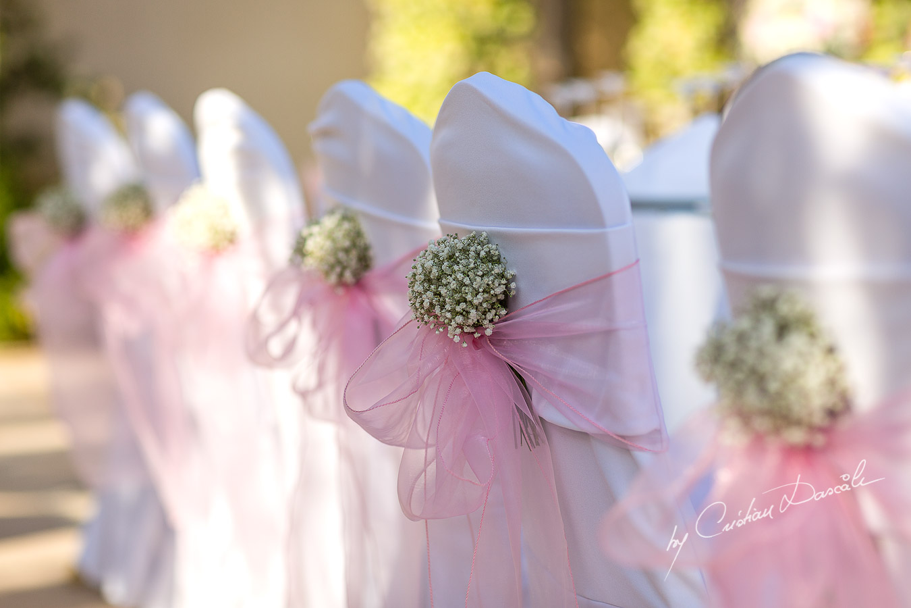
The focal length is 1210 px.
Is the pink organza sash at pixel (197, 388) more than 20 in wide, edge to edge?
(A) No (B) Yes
A

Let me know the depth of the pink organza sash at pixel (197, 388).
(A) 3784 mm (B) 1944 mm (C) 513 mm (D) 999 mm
B

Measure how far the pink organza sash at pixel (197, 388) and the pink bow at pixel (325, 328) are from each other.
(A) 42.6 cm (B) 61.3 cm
A

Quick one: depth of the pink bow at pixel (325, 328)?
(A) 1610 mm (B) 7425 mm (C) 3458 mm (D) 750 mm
A

